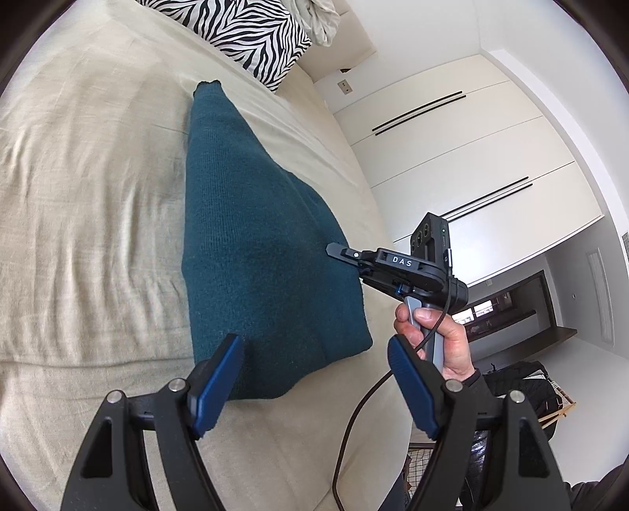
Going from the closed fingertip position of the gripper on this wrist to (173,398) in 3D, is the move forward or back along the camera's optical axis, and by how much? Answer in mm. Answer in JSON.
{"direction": "back", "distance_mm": 67}

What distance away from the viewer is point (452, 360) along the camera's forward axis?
0.229 m

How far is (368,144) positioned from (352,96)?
57.8 cm

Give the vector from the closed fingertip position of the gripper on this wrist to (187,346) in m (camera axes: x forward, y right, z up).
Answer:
(0.014, -0.087, -0.017)

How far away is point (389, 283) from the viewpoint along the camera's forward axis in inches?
11.76

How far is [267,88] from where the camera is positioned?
0.500 m

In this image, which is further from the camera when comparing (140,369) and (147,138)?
(147,138)

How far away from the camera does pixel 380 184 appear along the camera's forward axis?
5.746 ft

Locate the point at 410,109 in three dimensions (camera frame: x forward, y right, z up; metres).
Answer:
(1.607, 0.828, 1.393)

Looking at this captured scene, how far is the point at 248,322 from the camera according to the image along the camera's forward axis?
157mm

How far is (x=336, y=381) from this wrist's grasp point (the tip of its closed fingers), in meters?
0.196

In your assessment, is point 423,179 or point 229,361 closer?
point 229,361

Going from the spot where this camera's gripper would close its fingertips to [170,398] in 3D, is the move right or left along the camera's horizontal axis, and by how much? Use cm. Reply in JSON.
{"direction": "left", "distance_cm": 4.9}

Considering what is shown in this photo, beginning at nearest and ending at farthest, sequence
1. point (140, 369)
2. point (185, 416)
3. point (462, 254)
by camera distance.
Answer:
point (185, 416), point (140, 369), point (462, 254)

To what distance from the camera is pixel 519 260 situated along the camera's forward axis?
1226 mm

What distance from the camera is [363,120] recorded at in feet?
6.043

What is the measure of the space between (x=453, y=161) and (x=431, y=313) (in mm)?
1739

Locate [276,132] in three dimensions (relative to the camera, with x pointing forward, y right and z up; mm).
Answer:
(412, -73, 272)

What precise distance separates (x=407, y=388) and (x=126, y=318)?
15.7 cm

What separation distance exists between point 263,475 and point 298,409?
0.083 metres

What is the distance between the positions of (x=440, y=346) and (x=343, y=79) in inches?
87.85

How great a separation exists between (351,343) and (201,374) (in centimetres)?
25.2

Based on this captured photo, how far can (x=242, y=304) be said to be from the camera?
158mm

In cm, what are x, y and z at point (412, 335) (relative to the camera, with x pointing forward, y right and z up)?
(24.3, 10.9, -7.1)

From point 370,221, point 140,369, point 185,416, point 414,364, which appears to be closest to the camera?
point 185,416

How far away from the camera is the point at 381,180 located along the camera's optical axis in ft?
5.726

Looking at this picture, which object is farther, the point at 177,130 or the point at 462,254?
the point at 462,254
